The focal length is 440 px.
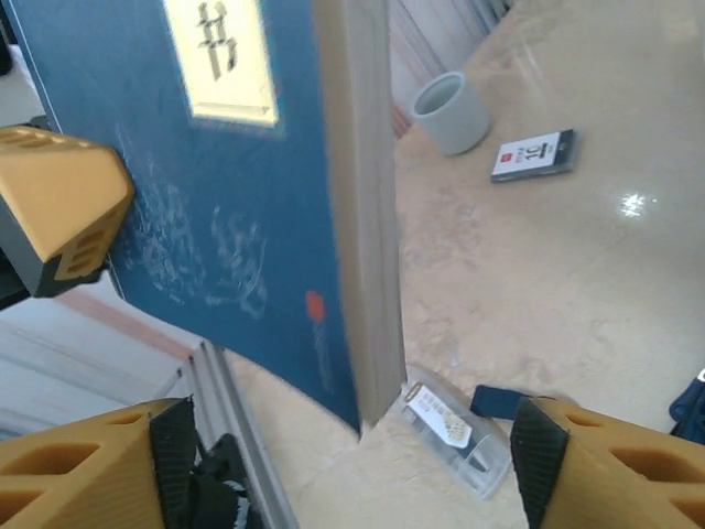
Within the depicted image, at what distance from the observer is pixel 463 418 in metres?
0.342

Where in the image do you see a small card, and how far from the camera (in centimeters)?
[533, 154], 45.6 centimeters

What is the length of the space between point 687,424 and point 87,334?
697 millimetres

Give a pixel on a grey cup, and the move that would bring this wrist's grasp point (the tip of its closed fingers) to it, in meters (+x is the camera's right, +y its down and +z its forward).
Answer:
[452, 110], offset (0.118, -0.209, 0.407)

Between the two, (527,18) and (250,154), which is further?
(527,18)

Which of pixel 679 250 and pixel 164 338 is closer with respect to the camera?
pixel 679 250

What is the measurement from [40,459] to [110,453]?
0.014 meters

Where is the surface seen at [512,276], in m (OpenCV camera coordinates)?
(0.152, 0.013, 0.404)

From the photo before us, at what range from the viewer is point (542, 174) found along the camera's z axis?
0.443 metres

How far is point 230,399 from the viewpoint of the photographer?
579mm

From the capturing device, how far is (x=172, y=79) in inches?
3.81

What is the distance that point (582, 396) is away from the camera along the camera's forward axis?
1.019 ft

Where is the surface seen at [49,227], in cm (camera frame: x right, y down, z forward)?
(-9.2, -1.0, 13.2)

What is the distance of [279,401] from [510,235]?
32.5cm

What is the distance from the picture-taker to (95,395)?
673 millimetres

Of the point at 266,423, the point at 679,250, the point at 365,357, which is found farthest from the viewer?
the point at 266,423

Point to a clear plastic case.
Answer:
[457,435]

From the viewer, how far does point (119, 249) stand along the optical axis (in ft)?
0.515

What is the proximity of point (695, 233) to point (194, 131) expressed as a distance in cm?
36.8

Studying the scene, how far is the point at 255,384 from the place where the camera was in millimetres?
569
